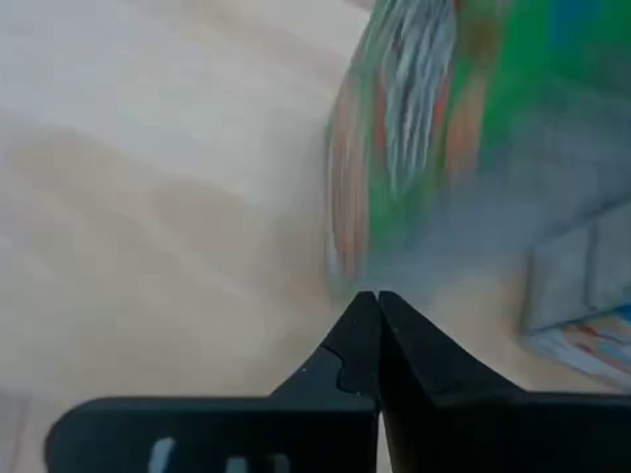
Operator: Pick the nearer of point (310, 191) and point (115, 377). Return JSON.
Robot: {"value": "point (115, 377)"}
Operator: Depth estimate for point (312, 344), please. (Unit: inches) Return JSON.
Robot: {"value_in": 5.7}
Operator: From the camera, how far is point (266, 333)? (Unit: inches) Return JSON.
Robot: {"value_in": 5.6}
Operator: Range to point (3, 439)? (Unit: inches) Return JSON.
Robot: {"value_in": 4.6}
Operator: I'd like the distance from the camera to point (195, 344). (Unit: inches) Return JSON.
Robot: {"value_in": 5.4}
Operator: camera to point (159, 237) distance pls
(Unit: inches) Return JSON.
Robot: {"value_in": 5.7}
